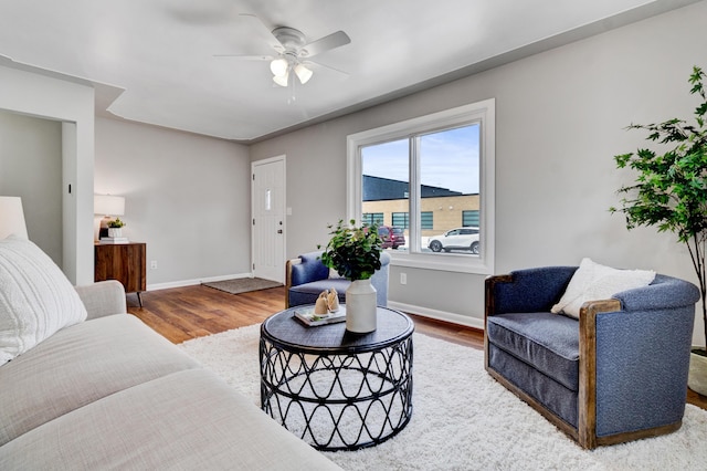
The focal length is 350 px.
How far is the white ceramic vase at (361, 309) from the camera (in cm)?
172.6
